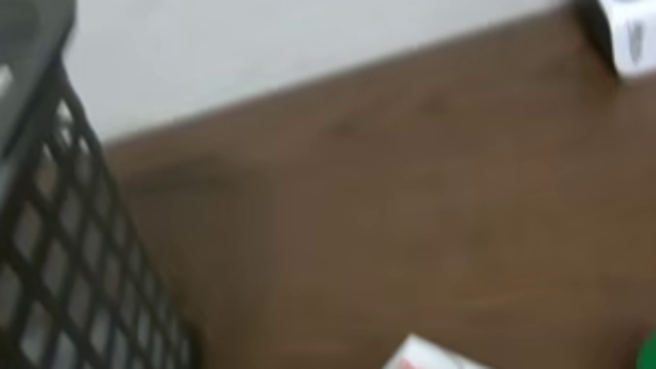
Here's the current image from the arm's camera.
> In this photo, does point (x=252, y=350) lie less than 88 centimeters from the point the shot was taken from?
yep
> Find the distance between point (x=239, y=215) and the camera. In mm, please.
The camera is 618 millimeters from point (x=239, y=215).
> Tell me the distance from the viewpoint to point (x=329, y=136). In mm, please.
Looks like 665 millimeters.
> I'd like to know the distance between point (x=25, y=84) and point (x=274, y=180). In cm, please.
I get 37.0 centimeters.
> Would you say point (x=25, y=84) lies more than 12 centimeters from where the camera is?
yep
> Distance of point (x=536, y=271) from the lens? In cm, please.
Approximately 49.2 centimeters.
